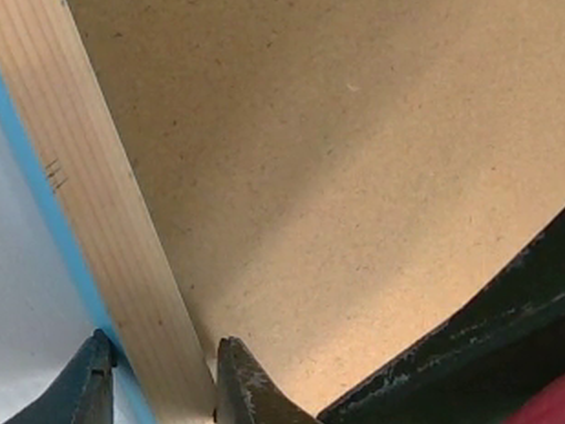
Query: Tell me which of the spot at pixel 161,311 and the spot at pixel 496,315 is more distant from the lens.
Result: The spot at pixel 161,311.
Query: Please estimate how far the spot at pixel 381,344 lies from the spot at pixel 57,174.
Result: 3.9 in.
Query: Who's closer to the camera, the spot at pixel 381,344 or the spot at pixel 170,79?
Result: The spot at pixel 170,79.
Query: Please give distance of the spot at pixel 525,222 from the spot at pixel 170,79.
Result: 4.3 in.
